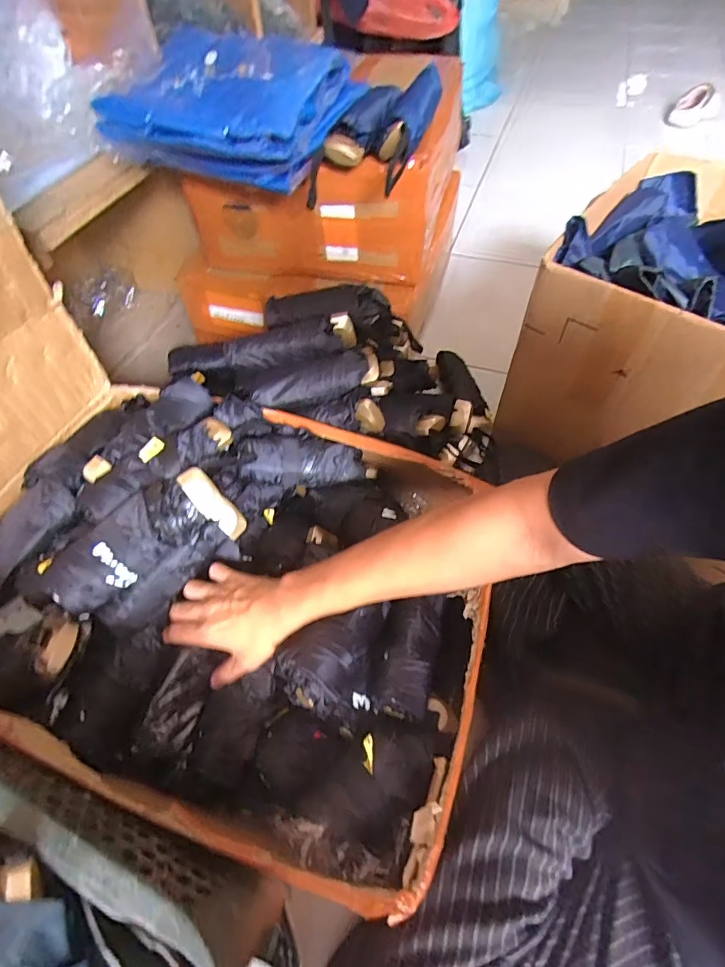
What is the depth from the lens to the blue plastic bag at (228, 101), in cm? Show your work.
Edges: (95, 98), (321, 147)
True size parallel to the image plane ≈ 31.3 cm
Size in the image = sqrt((321 - 95)^2 + (147 - 98)^2) = 231 px
Focal length ≈ 460 px
Distance from the camera = focal length * true size / size in the image = 460 * 31.3 / 231 = 62.3 cm
